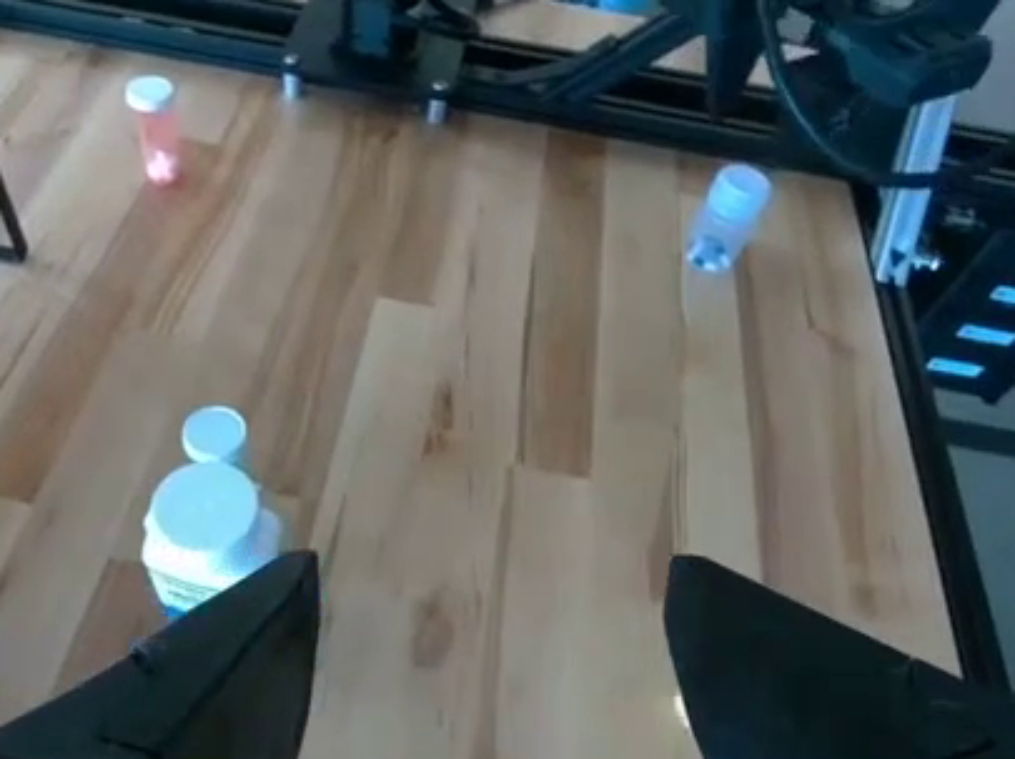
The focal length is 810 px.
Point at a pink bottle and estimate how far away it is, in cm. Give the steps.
Location: (154, 91)
Edges: (148, 75), (160, 185)
Apparent size = sqrt((160 - 148)^2 + (185 - 75)^2) = 111 px
Real size: about 6.6 cm
Distance = focal length * real size / apparent size = 810 * 6.6 / 111 = 48.2 cm
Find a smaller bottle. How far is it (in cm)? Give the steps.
Location: (738, 194)
Edges: (700, 269), (751, 168)
Apparent size = sqrt((751 - 700)^2 + (269 - 168)^2) = 113 px
Real size: about 6.8 cm
Distance = focal length * real size / apparent size = 810 * 6.8 / 113 = 48.7 cm
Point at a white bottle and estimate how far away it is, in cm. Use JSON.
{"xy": [214, 534], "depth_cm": 29.3}
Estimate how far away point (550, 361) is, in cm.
46.9
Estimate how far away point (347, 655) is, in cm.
35.9
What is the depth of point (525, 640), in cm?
37.2
